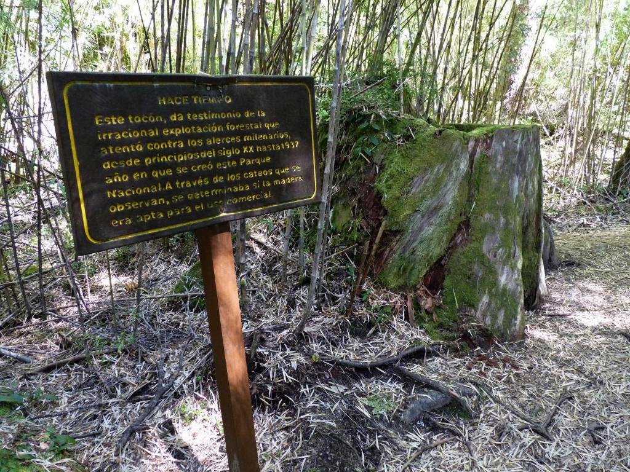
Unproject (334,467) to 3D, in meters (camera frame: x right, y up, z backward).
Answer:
(0.08, -0.91, -1.64)

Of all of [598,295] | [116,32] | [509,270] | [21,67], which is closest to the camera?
[509,270]

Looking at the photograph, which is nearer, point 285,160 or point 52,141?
point 285,160

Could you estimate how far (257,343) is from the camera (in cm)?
199

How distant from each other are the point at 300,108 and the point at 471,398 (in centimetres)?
159

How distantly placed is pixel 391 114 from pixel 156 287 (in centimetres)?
184

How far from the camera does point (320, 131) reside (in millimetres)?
2768

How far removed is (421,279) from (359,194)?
0.64 m

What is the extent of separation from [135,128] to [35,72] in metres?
4.09

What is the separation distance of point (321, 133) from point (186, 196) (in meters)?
1.75

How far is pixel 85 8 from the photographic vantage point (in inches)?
151

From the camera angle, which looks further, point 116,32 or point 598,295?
point 116,32

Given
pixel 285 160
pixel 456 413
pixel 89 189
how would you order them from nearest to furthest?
pixel 89 189 < pixel 285 160 < pixel 456 413

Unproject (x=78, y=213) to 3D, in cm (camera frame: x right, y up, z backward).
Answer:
(-56, 5, -99)

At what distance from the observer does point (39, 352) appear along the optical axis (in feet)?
7.14

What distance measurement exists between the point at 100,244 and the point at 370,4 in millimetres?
4218

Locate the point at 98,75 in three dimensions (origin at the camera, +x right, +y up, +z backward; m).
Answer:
(-0.51, 0.38, -0.98)

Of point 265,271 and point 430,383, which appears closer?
point 430,383

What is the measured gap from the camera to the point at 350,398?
1.91 m

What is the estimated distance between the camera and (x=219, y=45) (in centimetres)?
182

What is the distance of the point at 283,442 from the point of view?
1.72m

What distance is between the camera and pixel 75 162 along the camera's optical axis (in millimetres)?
971

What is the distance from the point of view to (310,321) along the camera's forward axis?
7.43 feet
